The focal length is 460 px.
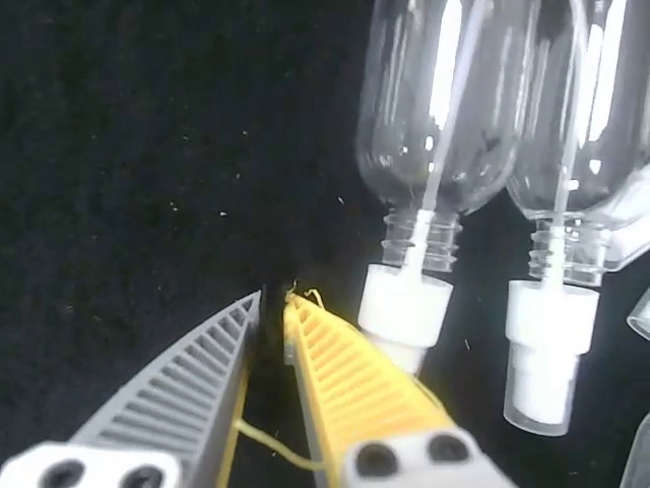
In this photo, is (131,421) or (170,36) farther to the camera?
(170,36)

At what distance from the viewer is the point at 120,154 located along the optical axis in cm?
13.6

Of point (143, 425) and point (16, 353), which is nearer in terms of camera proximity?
point (143, 425)

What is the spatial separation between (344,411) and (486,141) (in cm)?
7.4

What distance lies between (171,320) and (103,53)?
81 mm

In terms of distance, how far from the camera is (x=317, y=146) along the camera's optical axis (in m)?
0.14

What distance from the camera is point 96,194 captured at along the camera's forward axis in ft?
0.44

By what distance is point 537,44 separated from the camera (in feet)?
0.42

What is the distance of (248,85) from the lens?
141mm

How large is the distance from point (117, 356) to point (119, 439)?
58mm

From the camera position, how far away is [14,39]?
5.20 inches

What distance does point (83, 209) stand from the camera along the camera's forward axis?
0.13 meters

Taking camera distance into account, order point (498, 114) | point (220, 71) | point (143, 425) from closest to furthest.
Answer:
point (143, 425)
point (498, 114)
point (220, 71)

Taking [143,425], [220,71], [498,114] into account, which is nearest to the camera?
[143,425]

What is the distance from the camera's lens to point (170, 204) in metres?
0.14

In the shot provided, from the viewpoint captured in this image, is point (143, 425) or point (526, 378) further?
point (526, 378)

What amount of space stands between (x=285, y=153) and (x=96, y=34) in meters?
0.07

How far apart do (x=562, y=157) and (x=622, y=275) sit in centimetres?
5.9

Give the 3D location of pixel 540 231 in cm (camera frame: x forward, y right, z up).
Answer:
(13.1, 6.4, 0.2)

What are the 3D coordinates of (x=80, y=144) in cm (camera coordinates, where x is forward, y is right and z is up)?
(13.4, -6.7, 2.7)

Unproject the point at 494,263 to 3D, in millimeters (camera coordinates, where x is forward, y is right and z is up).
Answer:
(148, 58, -9)

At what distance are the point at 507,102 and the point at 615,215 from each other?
4.4cm

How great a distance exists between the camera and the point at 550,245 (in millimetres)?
128
